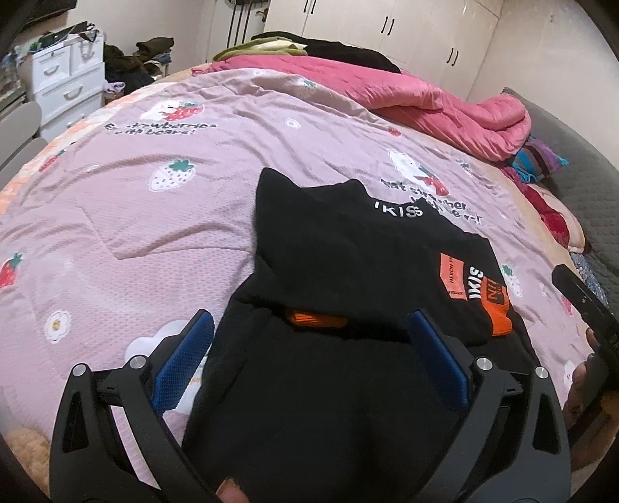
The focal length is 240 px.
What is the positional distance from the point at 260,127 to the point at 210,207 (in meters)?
0.240

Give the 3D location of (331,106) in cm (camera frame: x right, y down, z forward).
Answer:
(6.5, -41.7, 60.0)

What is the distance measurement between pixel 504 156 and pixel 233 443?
1541mm

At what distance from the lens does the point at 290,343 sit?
177 mm

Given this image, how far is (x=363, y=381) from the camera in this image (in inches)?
6.53

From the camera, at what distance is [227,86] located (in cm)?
50.5

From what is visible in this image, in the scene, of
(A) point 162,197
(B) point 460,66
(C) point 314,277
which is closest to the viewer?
(C) point 314,277

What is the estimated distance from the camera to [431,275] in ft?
0.858

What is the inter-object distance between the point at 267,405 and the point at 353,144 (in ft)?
1.627

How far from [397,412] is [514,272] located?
39.7cm

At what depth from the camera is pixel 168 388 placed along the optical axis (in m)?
0.062

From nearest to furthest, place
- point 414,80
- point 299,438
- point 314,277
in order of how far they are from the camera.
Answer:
1. point 299,438
2. point 314,277
3. point 414,80

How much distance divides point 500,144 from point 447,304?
1.291 meters

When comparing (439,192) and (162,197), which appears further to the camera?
(439,192)

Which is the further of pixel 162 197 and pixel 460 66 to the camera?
pixel 460 66

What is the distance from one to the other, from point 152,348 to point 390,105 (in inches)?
36.88

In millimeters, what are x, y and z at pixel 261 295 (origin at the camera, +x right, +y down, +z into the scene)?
(-38, 35, 186)

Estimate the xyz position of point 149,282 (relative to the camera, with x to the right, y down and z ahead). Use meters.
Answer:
(-0.142, 0.029, 0.178)

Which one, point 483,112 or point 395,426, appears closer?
point 395,426

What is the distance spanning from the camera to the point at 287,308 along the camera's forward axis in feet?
0.608

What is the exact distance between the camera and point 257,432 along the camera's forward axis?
0.395ft

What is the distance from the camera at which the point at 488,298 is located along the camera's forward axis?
0.820ft

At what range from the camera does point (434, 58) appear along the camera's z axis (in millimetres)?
1691
